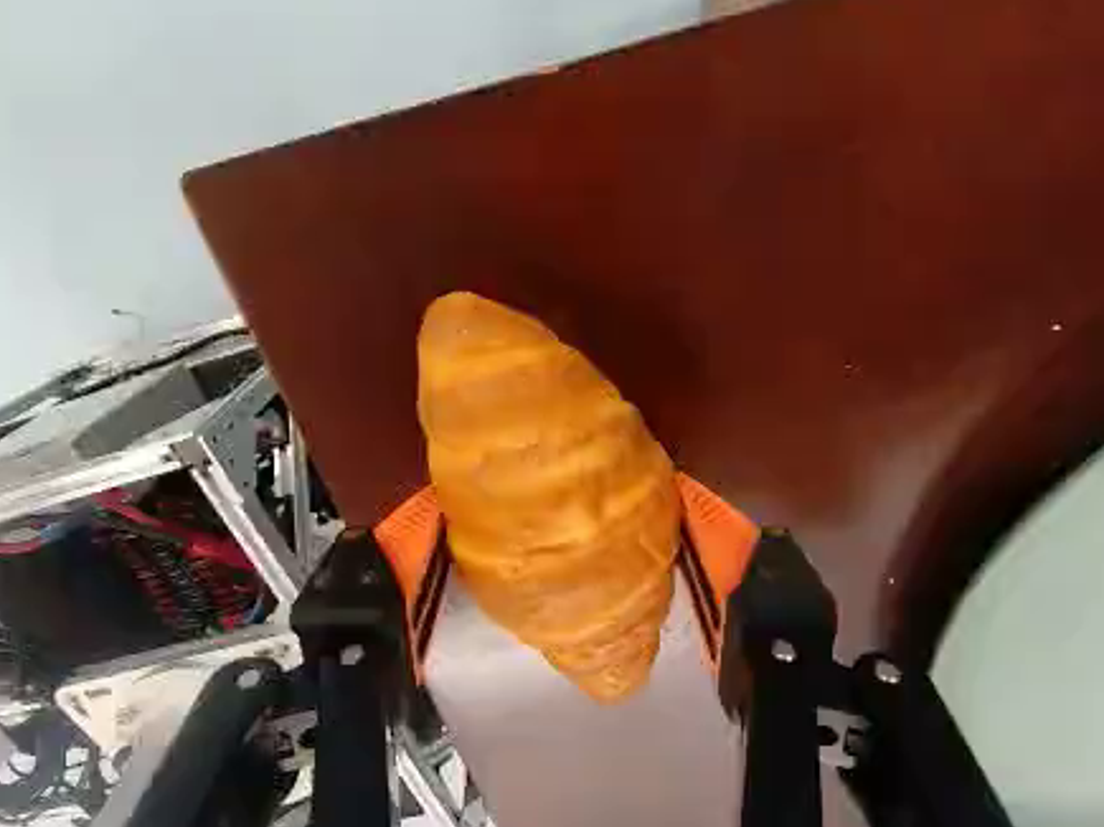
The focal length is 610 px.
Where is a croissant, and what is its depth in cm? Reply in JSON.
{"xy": [557, 495], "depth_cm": 15.3}
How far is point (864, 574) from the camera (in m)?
0.218
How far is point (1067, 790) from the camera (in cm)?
26.0
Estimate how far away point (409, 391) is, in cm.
18.6
